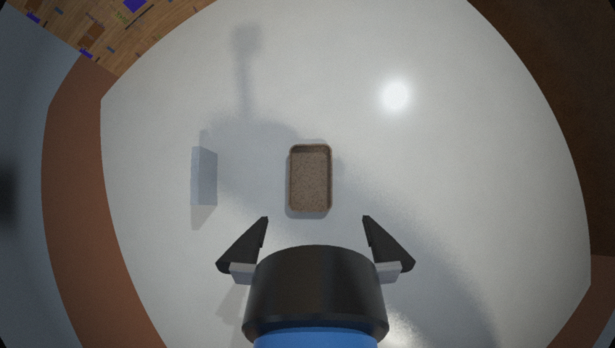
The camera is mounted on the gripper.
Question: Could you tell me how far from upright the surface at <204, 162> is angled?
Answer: 0 deg.

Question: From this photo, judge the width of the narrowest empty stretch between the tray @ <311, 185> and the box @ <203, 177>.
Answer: 8.2 cm.

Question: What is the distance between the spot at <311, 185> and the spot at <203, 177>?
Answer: 10.9 cm.

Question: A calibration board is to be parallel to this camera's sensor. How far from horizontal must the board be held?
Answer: 11 deg.

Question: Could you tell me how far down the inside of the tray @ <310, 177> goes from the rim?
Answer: 0.8 cm.

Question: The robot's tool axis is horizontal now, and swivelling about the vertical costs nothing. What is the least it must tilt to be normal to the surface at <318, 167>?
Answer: 90 deg.

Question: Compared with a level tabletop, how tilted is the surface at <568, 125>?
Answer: 90 deg.

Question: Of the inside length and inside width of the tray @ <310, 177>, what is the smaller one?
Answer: 3.9 cm.

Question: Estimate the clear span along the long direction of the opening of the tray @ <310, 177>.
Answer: 6.2 cm.

